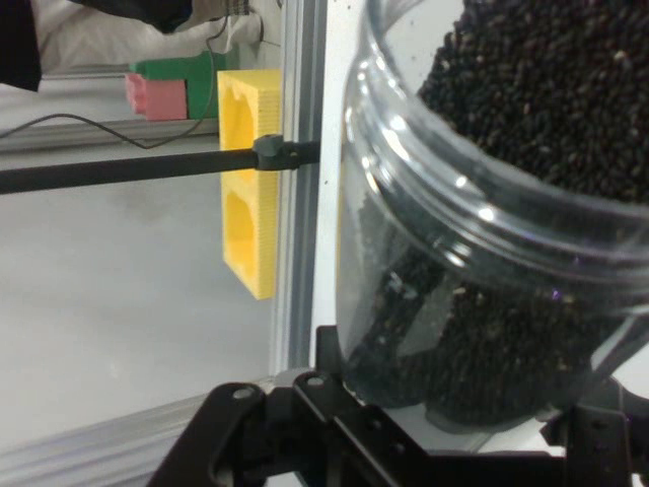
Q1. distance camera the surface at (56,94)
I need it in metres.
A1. 2.23 metres

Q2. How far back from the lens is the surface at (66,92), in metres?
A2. 2.26 metres

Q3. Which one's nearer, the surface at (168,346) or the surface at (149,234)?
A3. the surface at (168,346)

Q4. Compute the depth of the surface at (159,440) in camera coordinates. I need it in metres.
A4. 0.76 metres

